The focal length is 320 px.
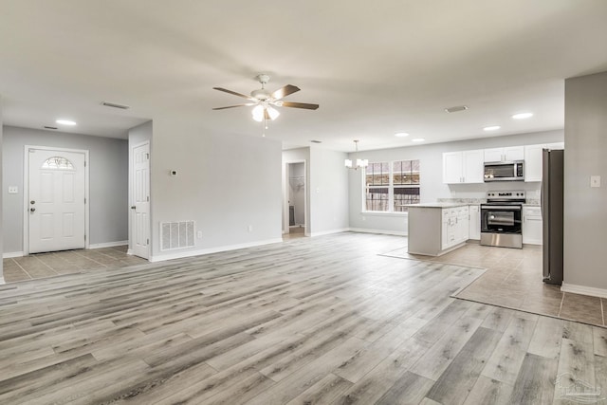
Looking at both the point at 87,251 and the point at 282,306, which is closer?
the point at 282,306

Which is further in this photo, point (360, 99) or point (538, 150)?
point (538, 150)

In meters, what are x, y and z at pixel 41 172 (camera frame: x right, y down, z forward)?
(-5.34, -0.62, 6.44)

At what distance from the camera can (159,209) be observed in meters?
5.58

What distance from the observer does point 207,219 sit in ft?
20.6

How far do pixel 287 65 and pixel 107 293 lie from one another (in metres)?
3.35

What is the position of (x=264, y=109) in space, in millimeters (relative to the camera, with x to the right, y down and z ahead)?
(-467, -1104, 3760)

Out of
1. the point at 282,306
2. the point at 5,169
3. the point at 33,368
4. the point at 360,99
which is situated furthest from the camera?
the point at 5,169

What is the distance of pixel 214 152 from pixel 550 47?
5370 mm

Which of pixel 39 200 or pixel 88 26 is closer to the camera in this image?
pixel 88 26

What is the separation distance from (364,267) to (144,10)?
13.7ft

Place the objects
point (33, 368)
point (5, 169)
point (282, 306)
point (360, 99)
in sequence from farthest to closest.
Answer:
point (5, 169) → point (360, 99) → point (282, 306) → point (33, 368)

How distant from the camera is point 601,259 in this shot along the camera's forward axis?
353cm

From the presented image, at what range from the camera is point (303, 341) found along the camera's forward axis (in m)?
2.51

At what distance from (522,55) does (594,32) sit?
1.72 ft

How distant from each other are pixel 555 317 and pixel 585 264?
3.78 feet

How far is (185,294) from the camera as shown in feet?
12.2

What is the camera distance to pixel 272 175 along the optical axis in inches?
300

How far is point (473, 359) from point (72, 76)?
185 inches

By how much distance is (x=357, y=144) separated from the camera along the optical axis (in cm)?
850

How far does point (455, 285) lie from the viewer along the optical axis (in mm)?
3988

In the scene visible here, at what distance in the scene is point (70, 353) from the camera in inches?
93.3

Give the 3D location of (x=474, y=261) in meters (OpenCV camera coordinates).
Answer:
(2.93, 1.01, 5.43)
